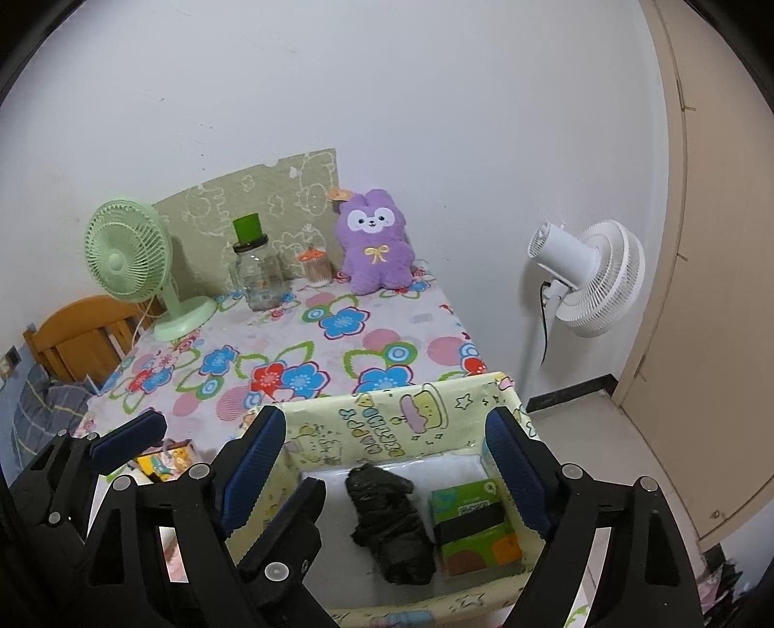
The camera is 24.8cm above the table.
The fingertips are 14.6cm off the table.
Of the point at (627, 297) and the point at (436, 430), the point at (436, 430) is higher.
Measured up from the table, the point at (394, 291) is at 0.0cm.
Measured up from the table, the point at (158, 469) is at 3.9cm.
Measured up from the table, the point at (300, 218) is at 13.6cm.
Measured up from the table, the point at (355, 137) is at 29.6cm.
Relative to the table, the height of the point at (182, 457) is 4.6cm.
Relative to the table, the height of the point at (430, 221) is 8.3cm.
